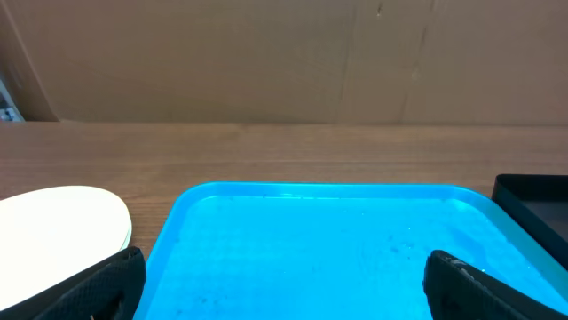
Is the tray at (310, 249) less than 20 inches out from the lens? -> yes
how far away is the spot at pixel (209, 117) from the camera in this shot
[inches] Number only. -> 24.3
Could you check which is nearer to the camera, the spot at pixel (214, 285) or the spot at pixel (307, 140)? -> spot at pixel (214, 285)
